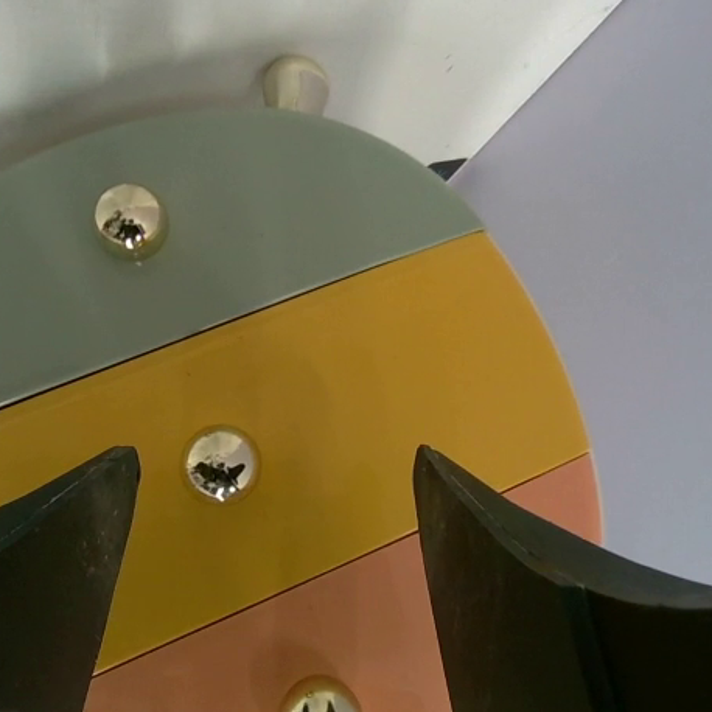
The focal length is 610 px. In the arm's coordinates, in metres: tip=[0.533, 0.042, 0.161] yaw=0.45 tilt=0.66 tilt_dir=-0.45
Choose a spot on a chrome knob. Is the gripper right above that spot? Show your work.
Chrome knob: at (322, 708)
Going straight down, the gripper lands at: (69, 5)
Offset right in the image ≈ -0.017 m (measured parallel to the ground, though from here the point appears right of the landing spot)
Offset up in the image ≈ -0.017 m
Image right, in the arm's axes = (cos(yaw), sin(yaw)) = (cos(0.45), sin(0.45)) = (0.900, 0.435)
Image up, in the arm's axes = (-sin(yaw), cos(yaw)) = (-0.435, 0.900)
Move = offset right × image right + offset up × image up = -0.017 × (0.900, 0.435) + (-0.017) × (-0.435, 0.900) = (-0.008, -0.023) m
Goal = tip + move = (0.533, 0.042) + (-0.008, -0.023) = (0.525, 0.019) m
Length of the move = √((-0.008)² + (-0.023)²) = 0.024 m
Lined up (within 0.02 m)? 0.024 ≥ 0.02, so no
